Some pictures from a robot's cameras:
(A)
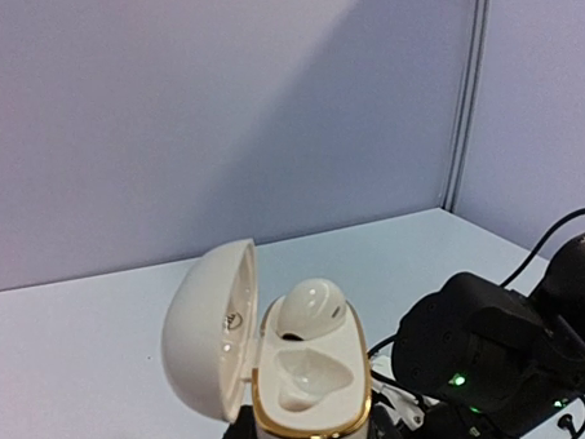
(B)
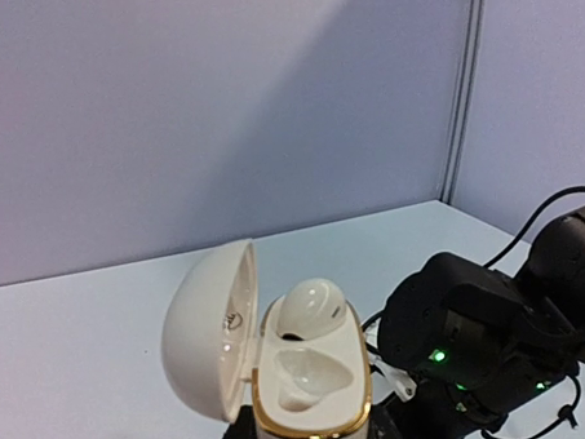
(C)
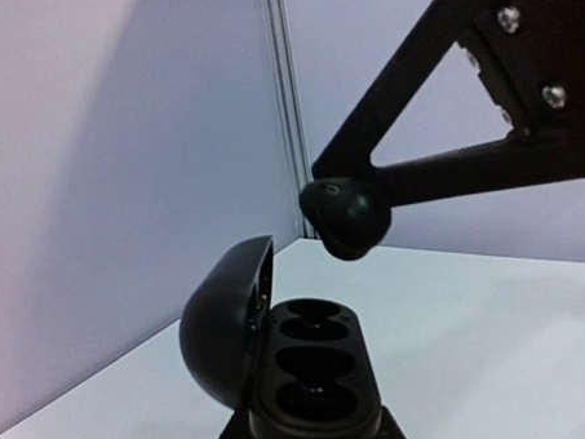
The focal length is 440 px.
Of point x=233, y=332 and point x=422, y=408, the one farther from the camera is point x=422, y=408.
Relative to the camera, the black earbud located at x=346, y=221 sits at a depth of 10.3 cm.
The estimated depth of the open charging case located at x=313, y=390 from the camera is 7.7 cm.
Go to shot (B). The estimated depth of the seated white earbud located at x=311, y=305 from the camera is 9.4 cm.
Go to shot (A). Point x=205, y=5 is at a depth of 55.8 cm.
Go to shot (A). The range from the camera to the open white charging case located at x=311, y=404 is 7.5 cm.
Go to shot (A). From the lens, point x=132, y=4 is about 50.3 cm away.
